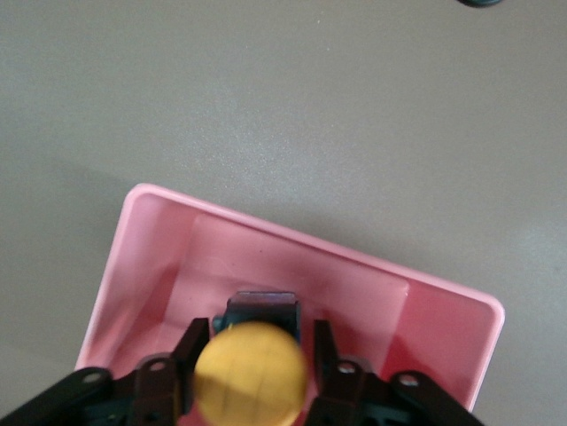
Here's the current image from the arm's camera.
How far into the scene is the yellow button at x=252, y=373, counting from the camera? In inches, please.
About 4.6 in.

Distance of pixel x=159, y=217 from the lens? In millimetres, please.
The depth is 145 mm.

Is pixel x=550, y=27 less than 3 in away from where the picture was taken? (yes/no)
no

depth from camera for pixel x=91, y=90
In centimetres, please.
Estimated at 19.1 cm.

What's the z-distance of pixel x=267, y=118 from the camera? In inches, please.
I'd estimate 7.5 in.

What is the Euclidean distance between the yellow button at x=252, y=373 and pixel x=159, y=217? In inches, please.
approx 2.9 in

